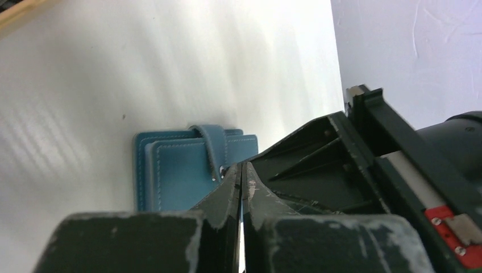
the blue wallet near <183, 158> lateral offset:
left by 4 centimetres
